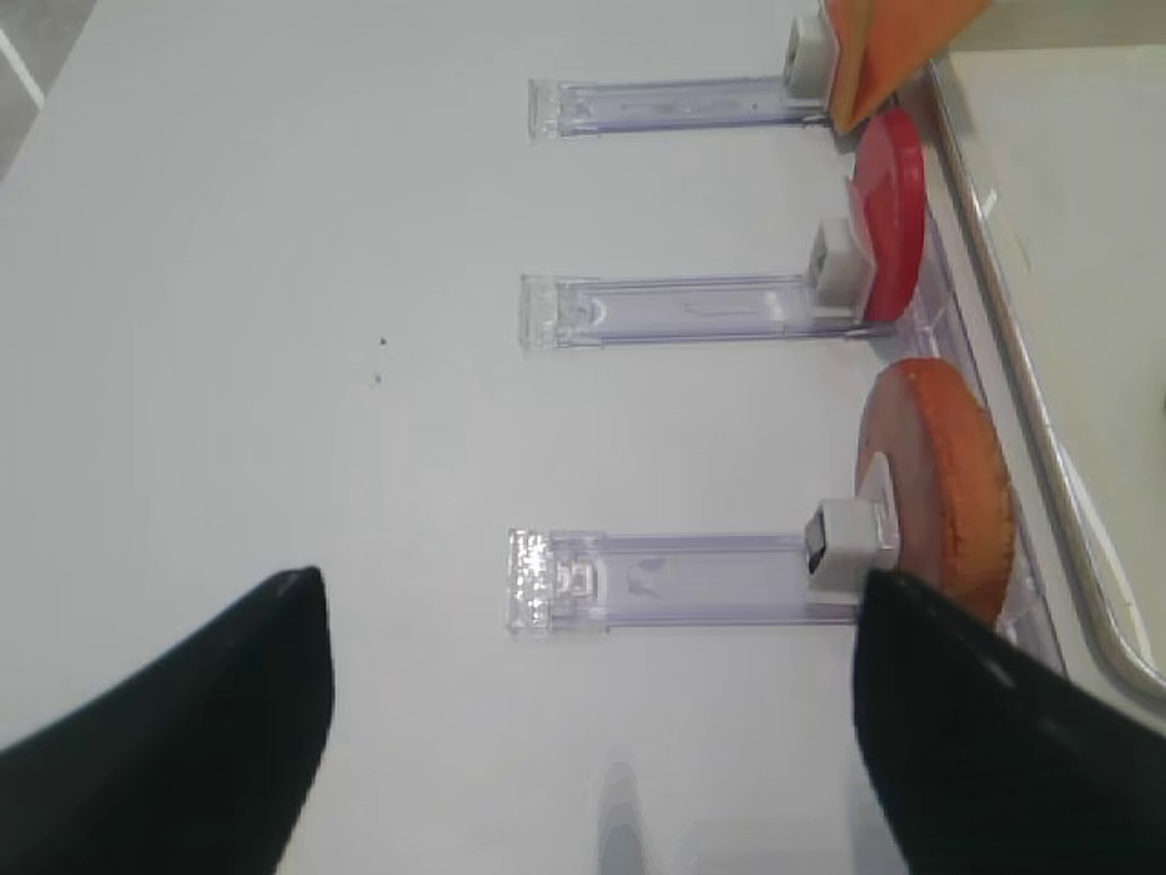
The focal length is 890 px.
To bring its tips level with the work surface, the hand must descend 19.7 cm.
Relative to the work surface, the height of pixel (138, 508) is 0.0 cm.
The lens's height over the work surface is 31.3 cm.
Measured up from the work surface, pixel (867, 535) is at 4.4 cm.
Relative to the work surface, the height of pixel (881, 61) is 3.8 cm.
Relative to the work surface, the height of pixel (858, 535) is 4.3 cm.
